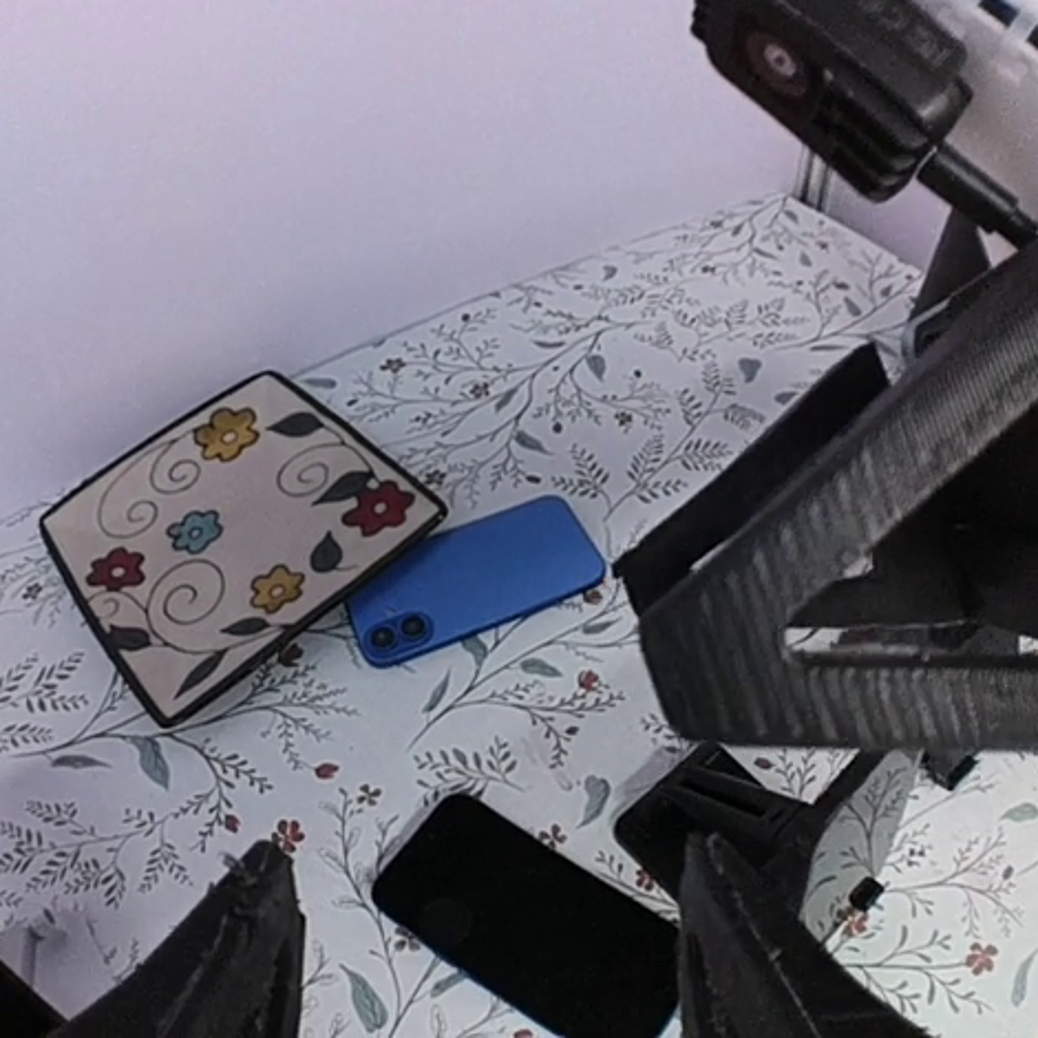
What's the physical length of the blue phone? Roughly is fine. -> roughly 14 centimetres
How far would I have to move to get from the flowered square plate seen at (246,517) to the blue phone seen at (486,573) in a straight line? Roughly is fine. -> roughly 16 centimetres
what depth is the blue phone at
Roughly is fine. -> roughly 43 centimetres
